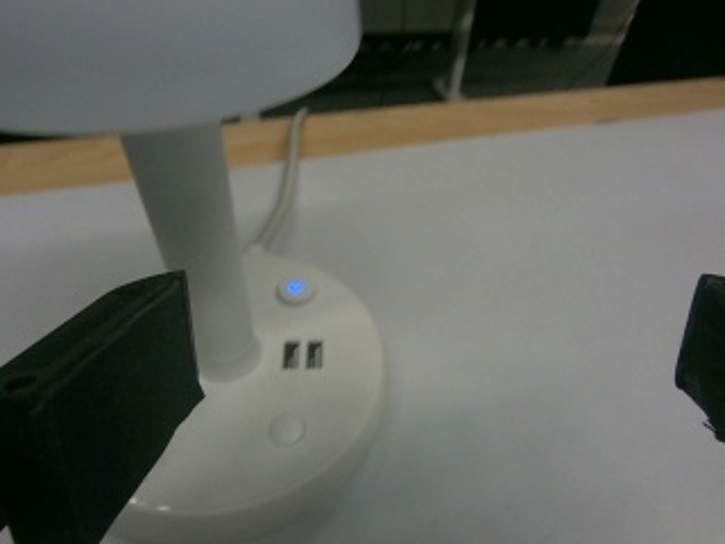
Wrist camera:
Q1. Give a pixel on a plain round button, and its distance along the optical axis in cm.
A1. (286, 429), 16.6 cm

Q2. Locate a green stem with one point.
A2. not in view

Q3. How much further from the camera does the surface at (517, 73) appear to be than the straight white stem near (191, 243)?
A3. 168.5 cm

